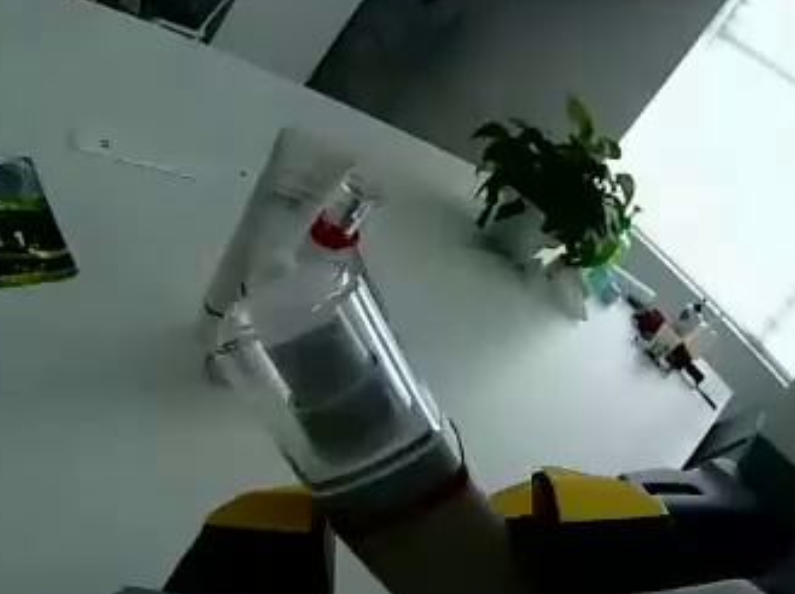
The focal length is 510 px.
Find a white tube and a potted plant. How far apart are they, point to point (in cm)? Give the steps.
White tube: pixel (300, 172), depth ≈ 32.3 cm
Potted plant: pixel (542, 182), depth ≈ 104.1 cm
Difference in the image plane ≈ 31.6 cm
Depth difference = 104.1 - 32.3 = 71.8 cm
Straight-line distance = √(difference in the image plane² + depth difference²) = √(31.6² + 71.8²) = 78.4 cm
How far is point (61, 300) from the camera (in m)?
0.294
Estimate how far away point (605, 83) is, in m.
2.584
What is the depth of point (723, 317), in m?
2.096
